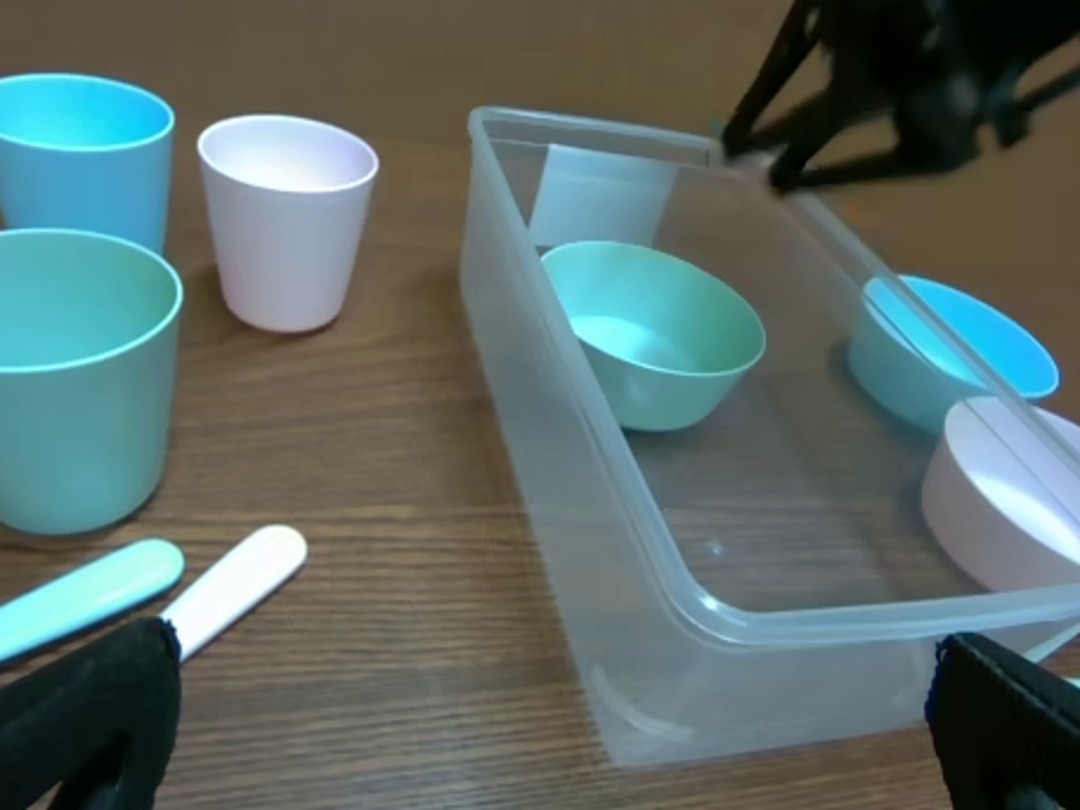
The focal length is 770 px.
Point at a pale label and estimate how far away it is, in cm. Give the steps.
Position in the image: (596, 197)
Opposite edges: (536, 194), (663, 212)
Span in the image = sqrt((663 - 536)^2 + (212 - 194)^2) = 128 px
Real span ≈ 7.9 cm
Distance from the camera = focal length * real span / span in the image = 770 * 7.9 / 128 = 47.5 cm
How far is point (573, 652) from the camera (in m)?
0.277
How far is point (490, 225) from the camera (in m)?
0.352
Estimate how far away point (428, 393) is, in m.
0.367
